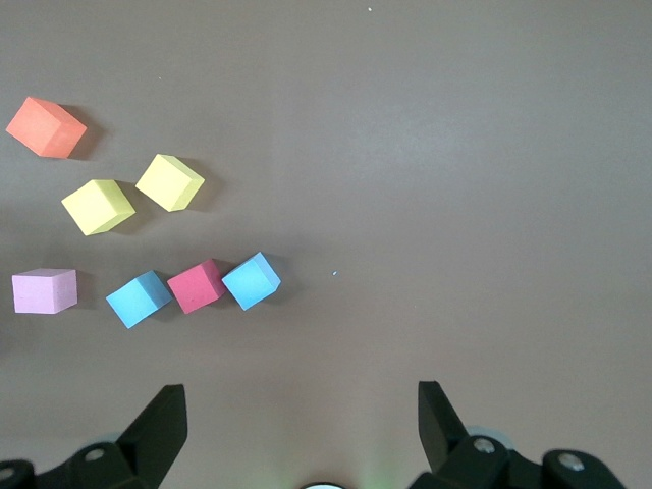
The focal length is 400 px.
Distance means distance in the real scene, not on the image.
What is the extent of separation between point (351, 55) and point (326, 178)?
19.0 centimetres

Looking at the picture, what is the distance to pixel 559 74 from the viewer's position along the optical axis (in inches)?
23.38

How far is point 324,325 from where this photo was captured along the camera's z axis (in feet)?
2.18

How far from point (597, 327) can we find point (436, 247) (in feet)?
1.00

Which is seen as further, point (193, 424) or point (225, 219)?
point (193, 424)

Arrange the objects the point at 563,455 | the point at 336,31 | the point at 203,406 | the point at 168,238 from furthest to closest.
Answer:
the point at 203,406 > the point at 168,238 > the point at 336,31 > the point at 563,455

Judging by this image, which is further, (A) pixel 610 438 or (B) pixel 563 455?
(A) pixel 610 438

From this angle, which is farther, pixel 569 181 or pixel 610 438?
pixel 610 438

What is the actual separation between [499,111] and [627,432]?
1.950 ft

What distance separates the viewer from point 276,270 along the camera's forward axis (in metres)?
0.65

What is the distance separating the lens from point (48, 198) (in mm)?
643

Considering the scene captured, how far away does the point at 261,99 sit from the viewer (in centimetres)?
61.1

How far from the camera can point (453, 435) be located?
0.374 ft

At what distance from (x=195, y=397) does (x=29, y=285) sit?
31.9cm

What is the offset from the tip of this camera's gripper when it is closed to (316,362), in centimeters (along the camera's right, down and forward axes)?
(-1.0, 13.9, 51.1)

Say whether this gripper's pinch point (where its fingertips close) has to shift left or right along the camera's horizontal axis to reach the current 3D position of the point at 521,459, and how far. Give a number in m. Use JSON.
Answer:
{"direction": "right", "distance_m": 0.064}

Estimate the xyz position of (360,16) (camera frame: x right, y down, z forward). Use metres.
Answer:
(0.048, -0.345, 0.589)

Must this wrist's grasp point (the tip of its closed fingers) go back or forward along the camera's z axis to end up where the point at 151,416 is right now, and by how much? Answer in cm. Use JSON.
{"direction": "back", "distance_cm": 4.0}

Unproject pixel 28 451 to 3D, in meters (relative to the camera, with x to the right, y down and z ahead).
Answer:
(-0.548, 0.375, 0.714)

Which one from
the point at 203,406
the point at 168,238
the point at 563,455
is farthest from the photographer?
the point at 203,406

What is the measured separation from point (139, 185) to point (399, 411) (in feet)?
1.85

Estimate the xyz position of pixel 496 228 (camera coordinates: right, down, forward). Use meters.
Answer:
(0.271, -0.028, 0.632)

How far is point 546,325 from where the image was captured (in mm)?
654

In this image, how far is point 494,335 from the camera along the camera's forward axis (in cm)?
66.0

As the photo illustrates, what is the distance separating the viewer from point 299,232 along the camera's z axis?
0.64m

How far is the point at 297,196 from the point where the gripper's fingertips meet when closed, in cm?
49.1

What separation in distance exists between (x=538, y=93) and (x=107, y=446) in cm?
68.7
